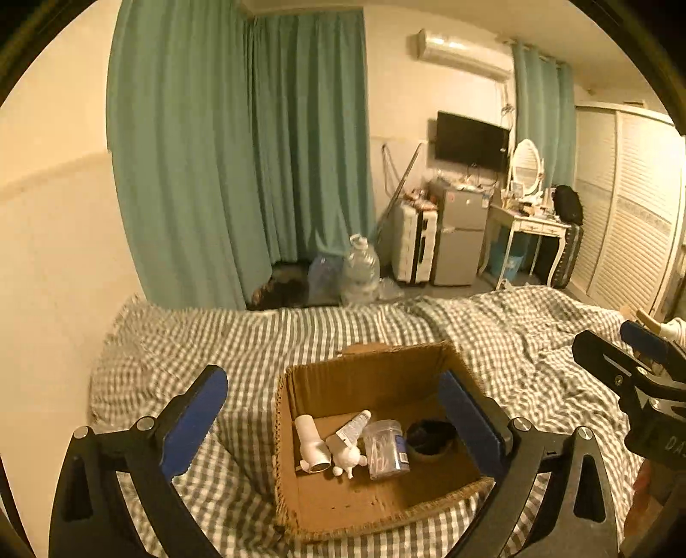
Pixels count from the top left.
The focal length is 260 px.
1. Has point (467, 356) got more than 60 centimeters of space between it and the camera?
nope
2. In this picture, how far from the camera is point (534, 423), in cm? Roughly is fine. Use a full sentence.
The camera sees point (534, 423) at a depth of 34 centimeters.
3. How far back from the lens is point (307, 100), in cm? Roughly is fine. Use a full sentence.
From where the picture was taken, point (307, 100) is about 170 centimeters away.
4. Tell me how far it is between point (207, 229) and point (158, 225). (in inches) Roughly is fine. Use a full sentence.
Taking depth into account, point (207, 229) and point (158, 225) are 15 inches apart.
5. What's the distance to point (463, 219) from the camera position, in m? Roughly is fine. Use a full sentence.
The estimated depth of point (463, 219) from the camera is 1.77 meters.
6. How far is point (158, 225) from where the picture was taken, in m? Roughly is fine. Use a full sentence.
Seen from the camera, point (158, 225) lies at a depth of 0.85 meters.
